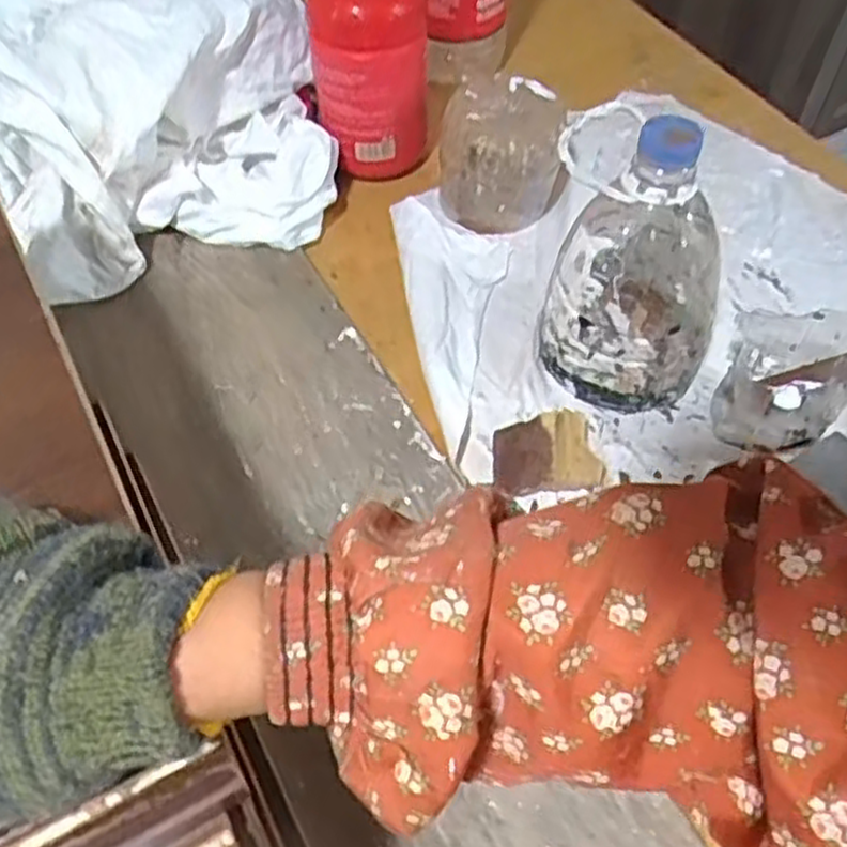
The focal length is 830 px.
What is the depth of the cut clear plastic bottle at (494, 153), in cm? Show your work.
Opposite edges: (501, 72), (501, 234)
Real size ≈ 12.3 cm
Size in the image = 234 - 72 = 162 px
Distance = focal length × real size / size in the image = 830 × 12.3 / 162 = 63.0 cm
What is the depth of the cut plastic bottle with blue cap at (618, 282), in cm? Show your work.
Opposite edges: (678, 116), (605, 408)
Real size ≈ 17.6 cm
Size in the image = √((678 - 605)² + (408 - 116)²) = 301 px
Distance = focal length × real size / size in the image = 830 × 17.6 / 301 = 48.5 cm
